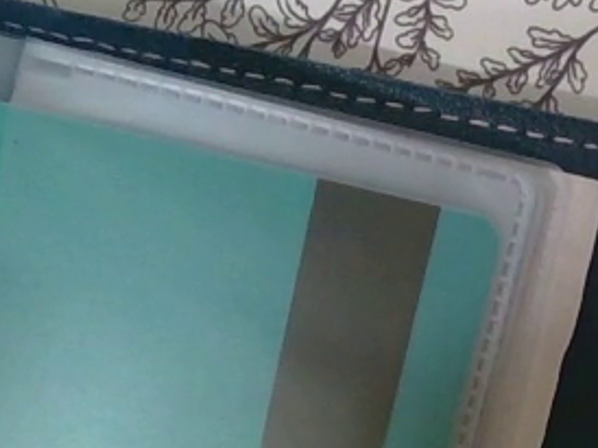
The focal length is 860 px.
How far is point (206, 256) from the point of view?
0.09 metres

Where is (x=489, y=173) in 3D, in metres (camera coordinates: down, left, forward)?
(-0.005, -0.019, 0.084)

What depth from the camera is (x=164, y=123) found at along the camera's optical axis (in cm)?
9.5

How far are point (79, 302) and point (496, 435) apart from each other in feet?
0.15

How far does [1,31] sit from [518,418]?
0.07m

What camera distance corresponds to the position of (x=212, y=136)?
0.09 metres

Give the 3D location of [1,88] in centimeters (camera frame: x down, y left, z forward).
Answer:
(-1.5, 3.2, 10.1)

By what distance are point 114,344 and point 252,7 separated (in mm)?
40

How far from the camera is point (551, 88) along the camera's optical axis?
8.9cm

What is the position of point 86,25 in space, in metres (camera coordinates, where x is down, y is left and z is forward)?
(-0.022, 0.023, 0.102)

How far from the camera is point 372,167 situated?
0.09m

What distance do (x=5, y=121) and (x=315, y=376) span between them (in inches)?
1.63

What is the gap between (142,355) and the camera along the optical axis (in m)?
0.09

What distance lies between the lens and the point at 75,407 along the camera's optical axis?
0.10 metres

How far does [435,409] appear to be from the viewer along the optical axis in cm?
8.7

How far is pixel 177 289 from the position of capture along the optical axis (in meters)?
0.09

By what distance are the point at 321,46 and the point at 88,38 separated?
0.03 m

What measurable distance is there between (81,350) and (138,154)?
2.1 cm
